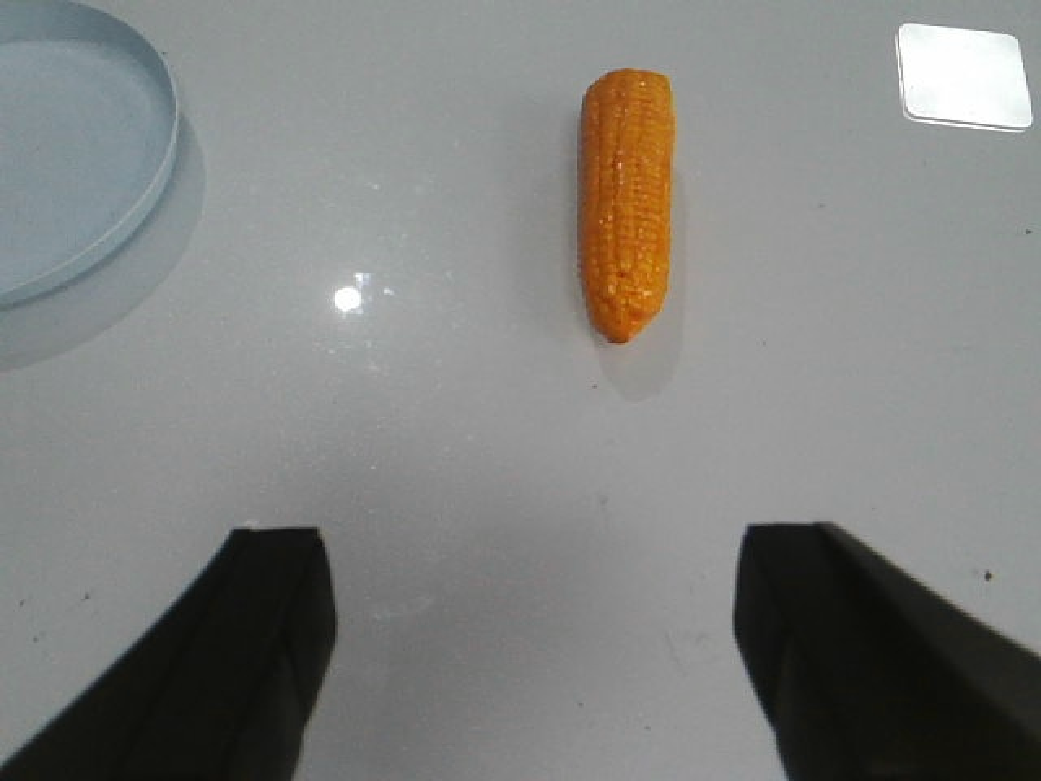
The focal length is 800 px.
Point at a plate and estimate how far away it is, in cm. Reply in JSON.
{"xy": [88, 96], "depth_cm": 41.0}
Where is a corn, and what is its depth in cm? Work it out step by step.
Position in the image: (627, 109)
Edges: (580, 204), (669, 208)
Apparent size = sqrt((669 - 580)^2 + (208 - 204)^2) = 89 px
Real size ≈ 3.8 cm
Distance = focal length * real size / apparent size = 800 * 3.8 / 89 = 34.2 cm
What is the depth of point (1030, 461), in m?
0.335
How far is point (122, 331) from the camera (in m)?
0.352
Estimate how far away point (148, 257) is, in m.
0.368
